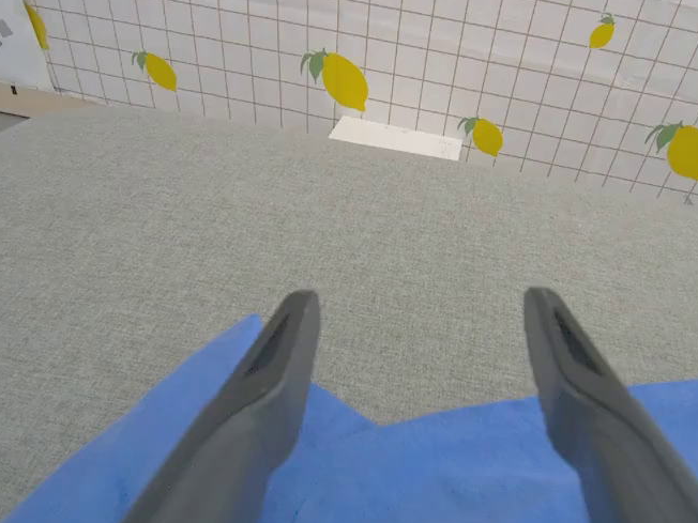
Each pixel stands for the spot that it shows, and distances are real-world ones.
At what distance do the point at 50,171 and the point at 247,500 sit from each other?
0.348 meters

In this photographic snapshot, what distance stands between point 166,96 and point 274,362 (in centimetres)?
100.9

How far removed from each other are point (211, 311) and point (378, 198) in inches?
5.45

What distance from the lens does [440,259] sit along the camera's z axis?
0.295 metres

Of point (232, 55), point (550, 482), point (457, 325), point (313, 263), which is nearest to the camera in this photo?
point (550, 482)

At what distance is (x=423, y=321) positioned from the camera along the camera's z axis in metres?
0.256

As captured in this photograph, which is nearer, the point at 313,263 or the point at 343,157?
the point at 313,263

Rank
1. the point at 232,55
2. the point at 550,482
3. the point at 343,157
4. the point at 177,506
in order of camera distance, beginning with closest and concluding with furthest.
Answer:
the point at 177,506 < the point at 550,482 < the point at 343,157 < the point at 232,55

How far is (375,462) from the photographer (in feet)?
0.627

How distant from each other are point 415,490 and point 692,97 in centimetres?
83.1

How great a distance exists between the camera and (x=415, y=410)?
219 mm

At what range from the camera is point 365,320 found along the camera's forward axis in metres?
0.256

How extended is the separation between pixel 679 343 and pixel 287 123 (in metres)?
0.818

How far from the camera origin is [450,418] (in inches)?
8.04

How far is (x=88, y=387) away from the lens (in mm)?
225

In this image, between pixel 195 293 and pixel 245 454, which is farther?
pixel 195 293

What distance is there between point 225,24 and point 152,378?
795 millimetres

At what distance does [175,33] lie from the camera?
0.914 m

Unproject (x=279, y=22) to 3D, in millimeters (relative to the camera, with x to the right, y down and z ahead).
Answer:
(-109, -383, 854)

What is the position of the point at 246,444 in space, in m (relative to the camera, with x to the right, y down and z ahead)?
(-0.014, 0.026, 0.075)

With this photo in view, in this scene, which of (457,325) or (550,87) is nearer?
(457,325)

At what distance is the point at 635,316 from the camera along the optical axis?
0.872 ft

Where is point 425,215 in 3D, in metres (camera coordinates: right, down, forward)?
(0.049, -0.030, 0.333)
